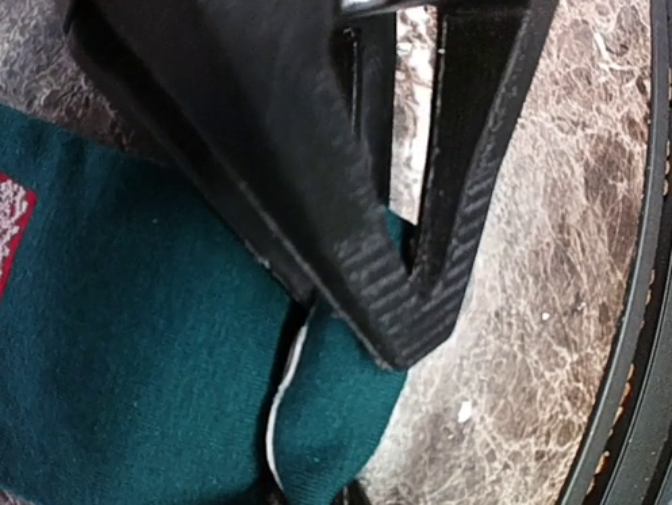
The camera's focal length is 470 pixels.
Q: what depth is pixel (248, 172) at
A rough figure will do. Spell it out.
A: two inches
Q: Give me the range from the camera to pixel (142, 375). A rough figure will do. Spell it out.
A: three inches
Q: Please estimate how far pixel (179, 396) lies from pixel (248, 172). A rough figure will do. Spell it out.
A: two inches
